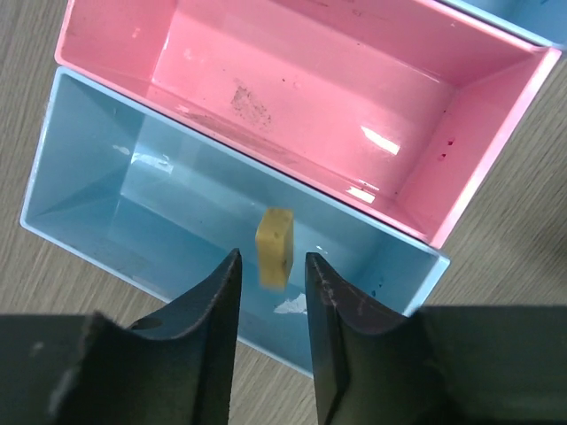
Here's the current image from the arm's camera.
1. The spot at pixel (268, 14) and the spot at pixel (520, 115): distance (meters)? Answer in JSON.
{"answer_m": 0.136}
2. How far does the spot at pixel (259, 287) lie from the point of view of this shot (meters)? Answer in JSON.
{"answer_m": 0.188}
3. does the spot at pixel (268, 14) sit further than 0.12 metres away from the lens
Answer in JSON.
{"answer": true}
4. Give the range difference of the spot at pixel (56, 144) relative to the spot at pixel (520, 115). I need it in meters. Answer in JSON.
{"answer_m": 0.037}
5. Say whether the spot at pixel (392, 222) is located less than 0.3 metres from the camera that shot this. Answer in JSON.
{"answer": true}
